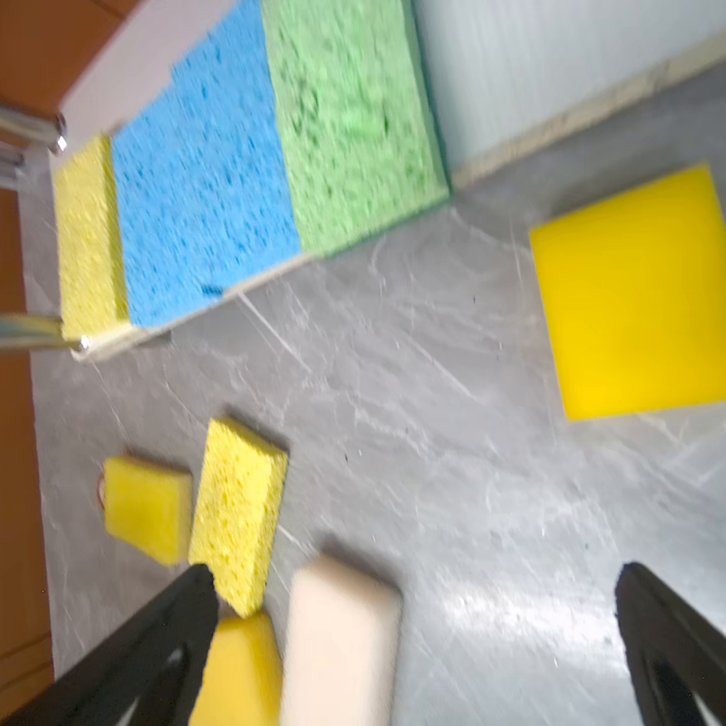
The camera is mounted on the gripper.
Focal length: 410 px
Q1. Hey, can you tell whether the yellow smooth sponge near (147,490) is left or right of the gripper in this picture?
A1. left

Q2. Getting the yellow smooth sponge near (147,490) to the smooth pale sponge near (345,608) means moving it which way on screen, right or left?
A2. right

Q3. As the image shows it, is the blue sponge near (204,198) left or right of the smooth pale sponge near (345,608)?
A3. left

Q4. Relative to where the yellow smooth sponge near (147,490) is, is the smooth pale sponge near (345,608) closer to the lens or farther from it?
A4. closer

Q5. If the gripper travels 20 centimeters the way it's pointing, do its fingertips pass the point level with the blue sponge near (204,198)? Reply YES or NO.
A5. YES

